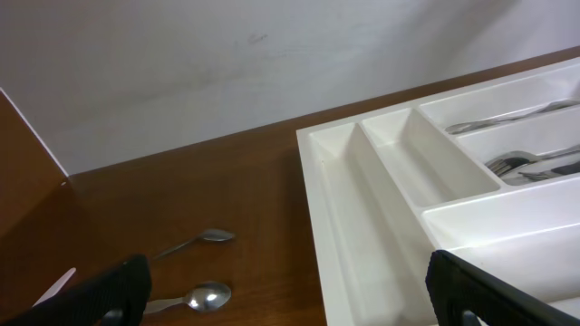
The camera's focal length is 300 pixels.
(1) What is the depth value of the spoon @ 208,297? A rough figure will do.
Solution: The range from the camera to the spoon @ 208,297 is 0.28 m.
(2) sideways move needed to align with the spoon @ 208,297? A rough figure will do.
Solution: With respect to the gripper tips, the lateral displacement of the spoon @ 208,297 is 0.08 m left.
(3) Vertical misalignment, gripper frame, to the spoon @ 208,297: how much and which way? A rough figure will do.
Solution: Looking through the wrist camera, the vertical separation between the gripper's forward line and the spoon @ 208,297 is 0.17 m down.
